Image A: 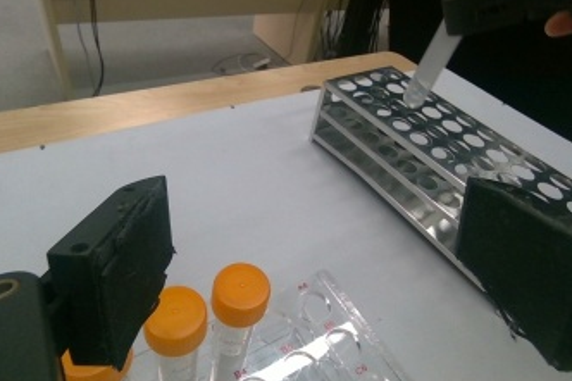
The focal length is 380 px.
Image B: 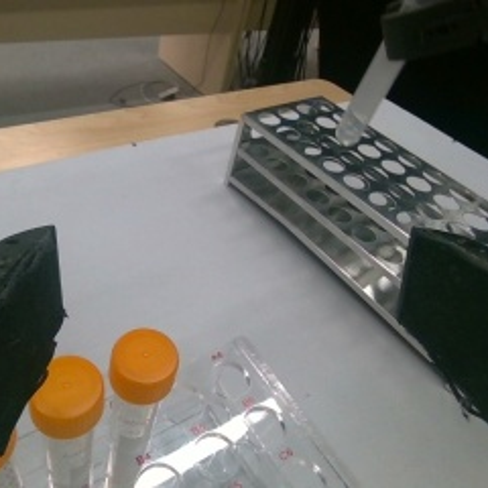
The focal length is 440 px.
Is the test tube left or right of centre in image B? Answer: left
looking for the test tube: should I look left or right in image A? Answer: left
